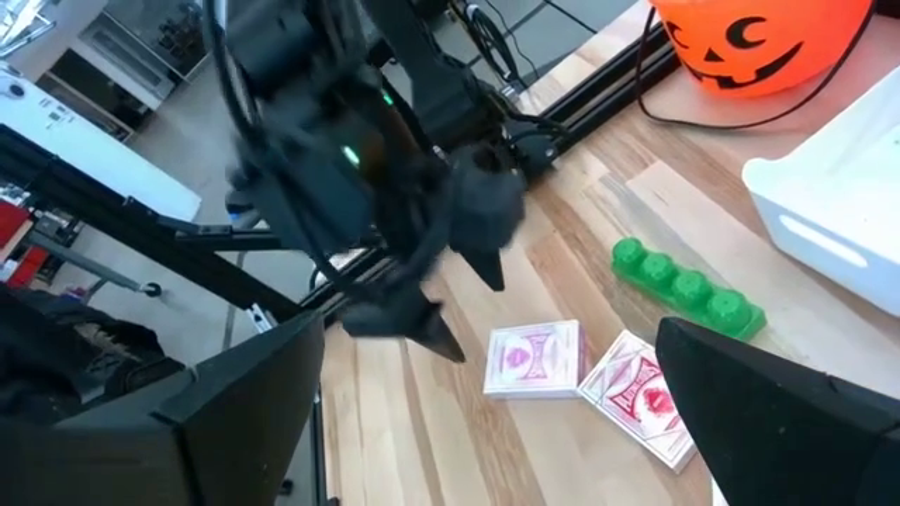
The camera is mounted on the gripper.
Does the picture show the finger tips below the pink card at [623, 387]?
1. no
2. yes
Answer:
1
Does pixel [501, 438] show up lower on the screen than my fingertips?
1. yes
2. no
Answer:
1
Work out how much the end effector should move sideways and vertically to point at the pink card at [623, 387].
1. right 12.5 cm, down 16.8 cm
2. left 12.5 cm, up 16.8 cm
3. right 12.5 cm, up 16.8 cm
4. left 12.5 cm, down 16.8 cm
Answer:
1
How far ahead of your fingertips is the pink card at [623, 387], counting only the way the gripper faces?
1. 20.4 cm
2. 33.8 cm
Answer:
1
